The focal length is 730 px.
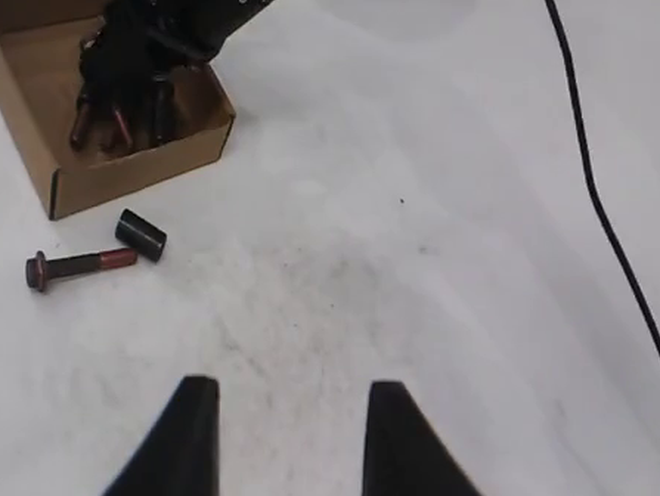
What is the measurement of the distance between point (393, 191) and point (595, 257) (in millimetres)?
171

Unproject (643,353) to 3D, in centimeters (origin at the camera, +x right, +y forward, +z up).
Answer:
(22.6, 55.1, -7.6)

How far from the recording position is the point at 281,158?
533mm

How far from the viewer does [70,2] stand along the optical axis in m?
0.520

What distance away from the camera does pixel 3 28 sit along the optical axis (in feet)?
1.634

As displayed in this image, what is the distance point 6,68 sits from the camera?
43.3cm

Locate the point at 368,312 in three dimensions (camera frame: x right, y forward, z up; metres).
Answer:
(0.025, 0.482, -0.042)

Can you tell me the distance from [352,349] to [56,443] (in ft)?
0.596

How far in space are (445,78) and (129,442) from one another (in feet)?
1.408

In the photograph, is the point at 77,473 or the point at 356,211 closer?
the point at 77,473

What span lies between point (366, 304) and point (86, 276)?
0.180 meters

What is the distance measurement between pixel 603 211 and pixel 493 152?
97mm

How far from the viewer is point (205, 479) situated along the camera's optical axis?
0.098m

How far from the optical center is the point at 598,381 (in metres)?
0.522

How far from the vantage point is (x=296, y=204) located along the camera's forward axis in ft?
1.681

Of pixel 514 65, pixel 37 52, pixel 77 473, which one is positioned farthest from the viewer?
pixel 514 65

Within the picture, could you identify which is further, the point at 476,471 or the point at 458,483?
the point at 476,471

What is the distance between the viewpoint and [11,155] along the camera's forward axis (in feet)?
1.481

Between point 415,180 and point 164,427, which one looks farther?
point 415,180

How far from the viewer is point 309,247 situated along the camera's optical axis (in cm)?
49.4

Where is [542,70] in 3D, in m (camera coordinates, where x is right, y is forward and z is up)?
(0.206, 0.718, 0.173)

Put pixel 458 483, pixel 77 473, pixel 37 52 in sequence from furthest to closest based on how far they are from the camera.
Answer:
pixel 37 52 → pixel 77 473 → pixel 458 483
